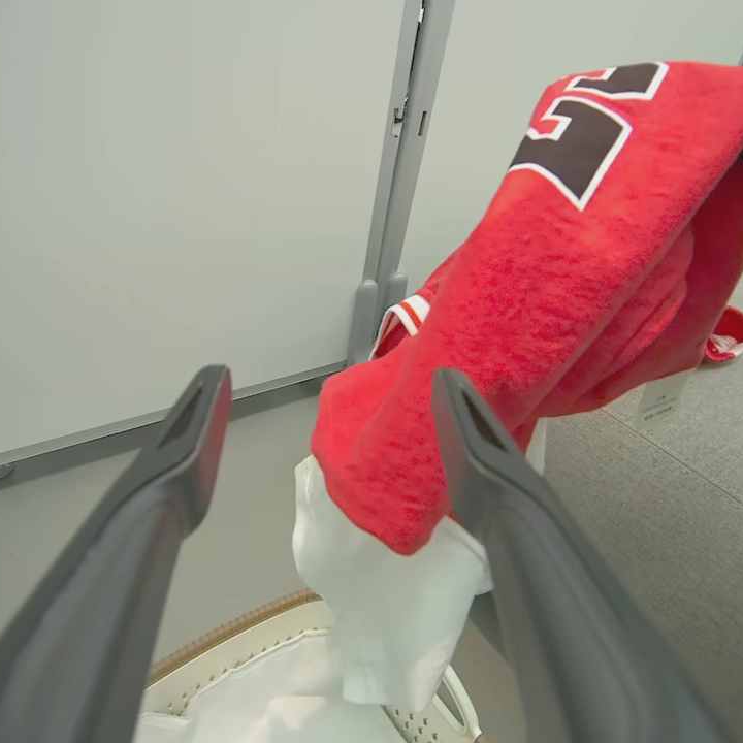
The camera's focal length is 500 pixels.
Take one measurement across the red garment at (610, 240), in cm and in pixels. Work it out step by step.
True span: about 20.2 cm
Endpoints: (384, 542), (741, 68)
Apparent span = sqrt((741 - 384)^2 + (542 - 68)^2) = 593 px
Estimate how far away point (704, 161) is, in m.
0.152
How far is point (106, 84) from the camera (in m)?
0.506
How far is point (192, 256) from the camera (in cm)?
65.7
